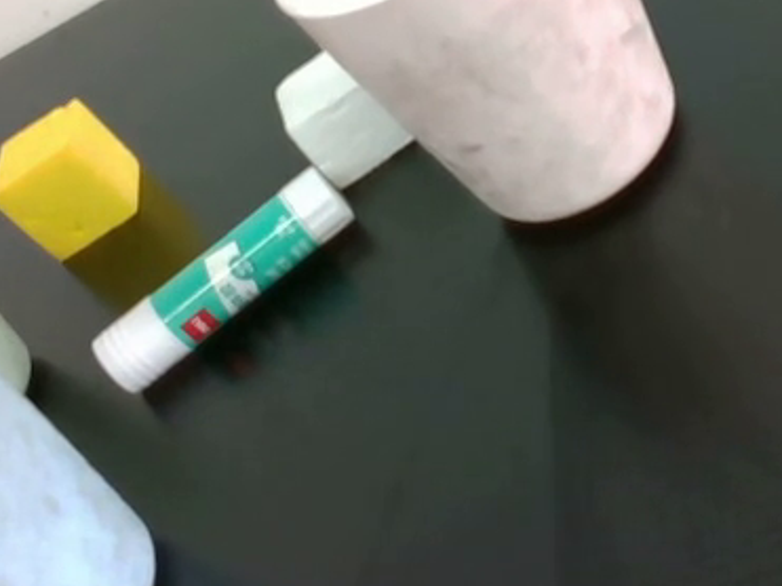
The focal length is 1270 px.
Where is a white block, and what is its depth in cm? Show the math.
Location: (340, 127)
Endpoints: (288, 76), (377, 165)
Size in the image = sqrt((377 - 288)^2 + (165 - 76)^2) = 126 px
Actual size: about 3.7 cm
Depth = focal length * actual size / size in the image = 1270 * 3.7 / 126 = 37.3 cm
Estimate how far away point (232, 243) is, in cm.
33.6
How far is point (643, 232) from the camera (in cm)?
26.8
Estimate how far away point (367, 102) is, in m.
0.34
